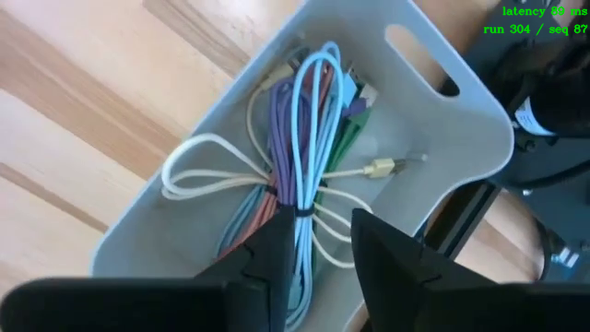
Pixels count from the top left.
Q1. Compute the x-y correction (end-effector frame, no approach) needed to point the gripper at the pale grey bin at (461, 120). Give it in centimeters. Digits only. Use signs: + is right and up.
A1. (9.1, 1.7)

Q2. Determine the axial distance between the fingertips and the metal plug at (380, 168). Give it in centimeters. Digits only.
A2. 12.2

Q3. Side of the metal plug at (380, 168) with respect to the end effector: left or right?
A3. right

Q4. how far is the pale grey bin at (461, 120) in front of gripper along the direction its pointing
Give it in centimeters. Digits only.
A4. 9.1

